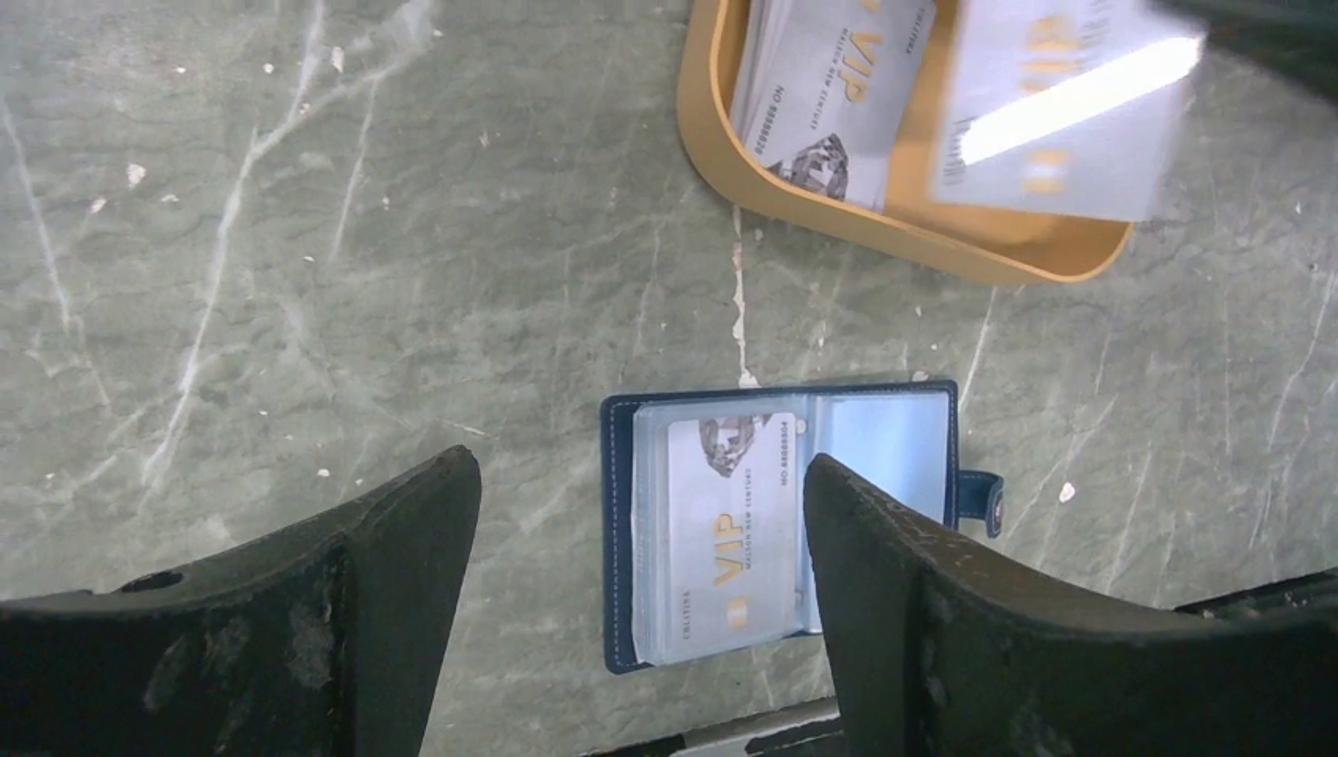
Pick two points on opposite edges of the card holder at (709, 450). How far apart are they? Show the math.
Actual size ≈ 9.9 cm
Edges: (794, 388), (806, 634)
Apparent size = √((806 − 794)² + (634 − 388)²) = 246 px
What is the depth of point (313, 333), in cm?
21.5
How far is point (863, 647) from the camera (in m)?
0.10
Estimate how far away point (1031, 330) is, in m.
0.31
